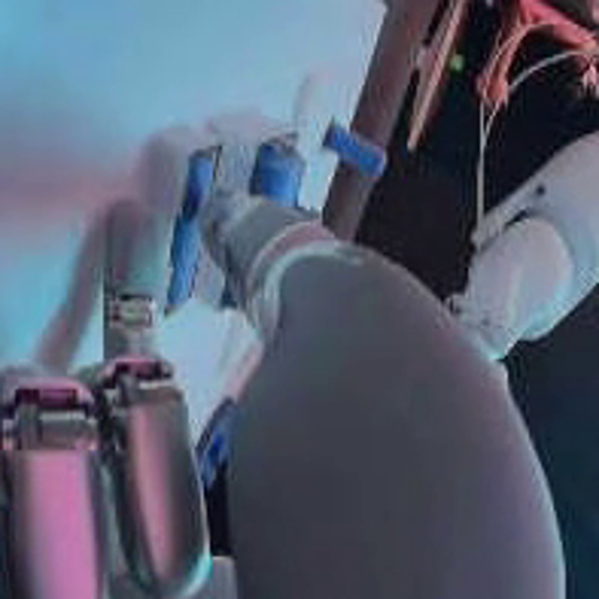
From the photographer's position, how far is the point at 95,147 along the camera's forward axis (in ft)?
0.32

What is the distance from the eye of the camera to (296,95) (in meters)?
0.21

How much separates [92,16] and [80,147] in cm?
2.7

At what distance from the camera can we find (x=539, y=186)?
15.79 inches

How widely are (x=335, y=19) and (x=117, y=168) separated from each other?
16.5 centimetres

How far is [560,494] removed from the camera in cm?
127.3

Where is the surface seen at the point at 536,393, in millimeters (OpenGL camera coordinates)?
(985, -290, -1558)

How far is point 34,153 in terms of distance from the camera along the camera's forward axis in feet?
0.26

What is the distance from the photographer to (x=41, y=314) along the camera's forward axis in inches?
3.97

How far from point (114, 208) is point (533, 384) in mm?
1824

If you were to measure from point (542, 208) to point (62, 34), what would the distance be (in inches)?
17.26

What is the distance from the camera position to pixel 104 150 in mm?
101

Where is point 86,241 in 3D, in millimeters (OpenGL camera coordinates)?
(-61, 14, -108)

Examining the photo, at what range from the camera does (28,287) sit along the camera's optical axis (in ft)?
0.30

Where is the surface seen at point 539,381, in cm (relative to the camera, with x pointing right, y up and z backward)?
(103.1, -26.0, -161.2)

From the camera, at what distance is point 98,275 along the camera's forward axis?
120 millimetres

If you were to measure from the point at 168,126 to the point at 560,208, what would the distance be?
0.40 meters
